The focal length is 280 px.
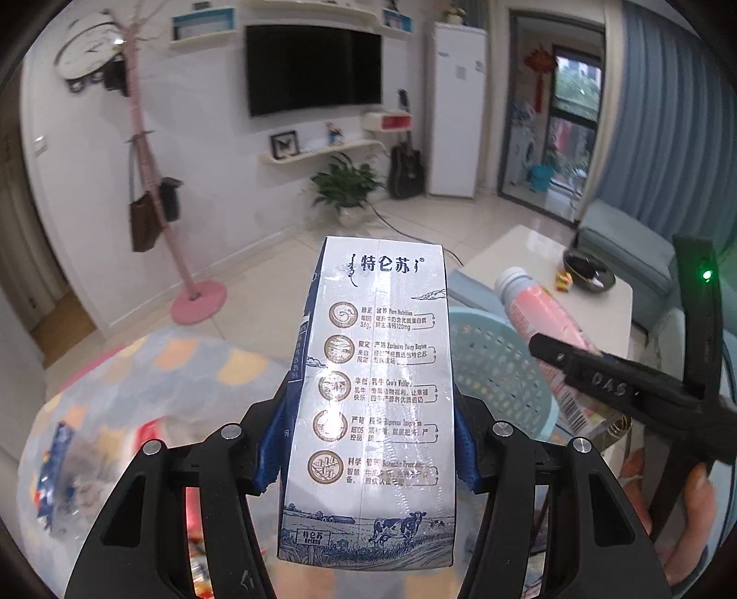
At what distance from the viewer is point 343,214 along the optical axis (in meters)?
1.88

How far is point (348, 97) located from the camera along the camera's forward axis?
1552mm

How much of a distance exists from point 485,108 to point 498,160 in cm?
54.8

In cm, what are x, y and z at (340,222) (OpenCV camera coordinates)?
(-20.8, -61.6, 203.1)

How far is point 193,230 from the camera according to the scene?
1.39 meters

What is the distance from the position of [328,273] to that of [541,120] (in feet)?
14.06

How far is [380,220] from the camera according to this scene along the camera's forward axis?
2074 millimetres

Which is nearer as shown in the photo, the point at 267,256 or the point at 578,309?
the point at 578,309

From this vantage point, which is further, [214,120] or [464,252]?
[464,252]

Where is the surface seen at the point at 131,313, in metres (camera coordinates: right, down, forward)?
(-1.424, 0.046, 1.266)

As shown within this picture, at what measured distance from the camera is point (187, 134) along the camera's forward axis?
3.500 ft

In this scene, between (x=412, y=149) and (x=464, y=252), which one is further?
(x=412, y=149)

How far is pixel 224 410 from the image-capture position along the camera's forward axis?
217 mm

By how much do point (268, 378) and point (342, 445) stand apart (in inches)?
7.27

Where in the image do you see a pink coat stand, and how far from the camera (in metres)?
(197, 294), 1.408 metres

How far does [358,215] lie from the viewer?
75.36 inches

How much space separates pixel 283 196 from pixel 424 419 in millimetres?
1885

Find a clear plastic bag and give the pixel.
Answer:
(114, 415)

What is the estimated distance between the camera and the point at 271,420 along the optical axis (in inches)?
3.13
